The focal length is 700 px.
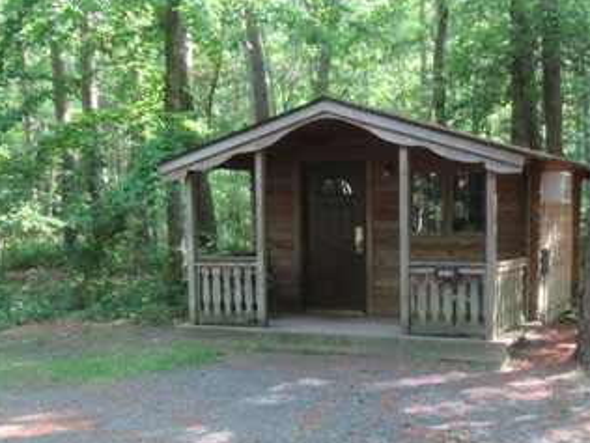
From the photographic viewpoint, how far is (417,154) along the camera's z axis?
35.5 ft

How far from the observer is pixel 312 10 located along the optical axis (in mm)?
15420

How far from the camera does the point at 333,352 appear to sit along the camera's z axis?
9643mm

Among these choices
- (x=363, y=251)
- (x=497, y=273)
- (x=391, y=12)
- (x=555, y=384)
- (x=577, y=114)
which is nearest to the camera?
(x=555, y=384)

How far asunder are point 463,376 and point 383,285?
3242 mm

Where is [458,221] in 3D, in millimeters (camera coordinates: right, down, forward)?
(2532, 4, 10700)

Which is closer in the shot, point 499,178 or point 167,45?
point 499,178

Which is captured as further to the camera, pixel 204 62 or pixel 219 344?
pixel 204 62

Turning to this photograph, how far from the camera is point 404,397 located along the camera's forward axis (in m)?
7.25

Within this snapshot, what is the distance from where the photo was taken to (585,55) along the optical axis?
14.7 metres

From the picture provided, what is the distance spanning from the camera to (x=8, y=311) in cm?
1332

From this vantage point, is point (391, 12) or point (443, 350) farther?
point (391, 12)

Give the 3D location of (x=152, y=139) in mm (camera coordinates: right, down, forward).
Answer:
(-2655, -1500, 14081)

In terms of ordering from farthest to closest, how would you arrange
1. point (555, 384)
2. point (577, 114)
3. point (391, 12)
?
point (577, 114)
point (391, 12)
point (555, 384)

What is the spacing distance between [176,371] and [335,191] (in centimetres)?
419

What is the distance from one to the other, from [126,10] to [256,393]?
9.18m

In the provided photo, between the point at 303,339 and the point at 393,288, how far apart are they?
6.43 ft

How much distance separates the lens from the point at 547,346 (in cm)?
986

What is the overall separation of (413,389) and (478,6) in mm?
10117

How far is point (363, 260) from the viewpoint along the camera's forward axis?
11404 mm

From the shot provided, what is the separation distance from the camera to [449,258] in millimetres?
10652

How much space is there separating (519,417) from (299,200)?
239 inches

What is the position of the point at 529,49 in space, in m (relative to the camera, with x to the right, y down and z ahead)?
(4.94, -3.58, 14.79)
